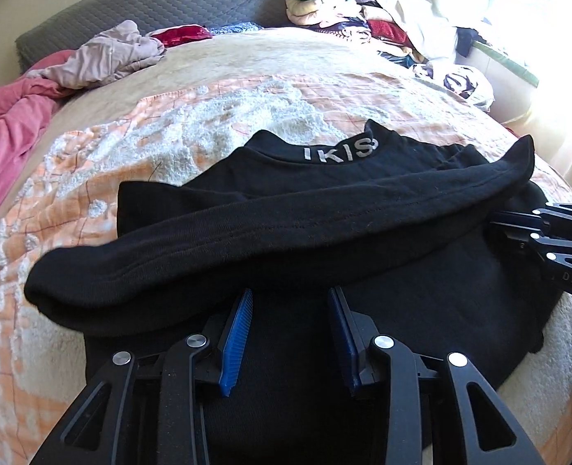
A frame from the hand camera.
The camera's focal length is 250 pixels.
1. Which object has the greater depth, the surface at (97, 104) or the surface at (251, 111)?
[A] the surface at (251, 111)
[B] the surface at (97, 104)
[B]
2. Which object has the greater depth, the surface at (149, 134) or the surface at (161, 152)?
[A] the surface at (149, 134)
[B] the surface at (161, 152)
[A]
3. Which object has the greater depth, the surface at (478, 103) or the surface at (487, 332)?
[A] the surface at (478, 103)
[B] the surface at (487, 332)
[A]
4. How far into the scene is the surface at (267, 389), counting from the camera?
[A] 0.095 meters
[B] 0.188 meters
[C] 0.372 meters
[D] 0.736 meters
[A]
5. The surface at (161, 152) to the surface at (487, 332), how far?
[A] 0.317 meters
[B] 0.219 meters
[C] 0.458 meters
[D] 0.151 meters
[A]
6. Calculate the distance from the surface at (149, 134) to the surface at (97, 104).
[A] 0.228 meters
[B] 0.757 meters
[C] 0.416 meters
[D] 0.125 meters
[C]
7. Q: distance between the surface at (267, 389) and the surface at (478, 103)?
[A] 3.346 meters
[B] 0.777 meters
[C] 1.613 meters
[C]
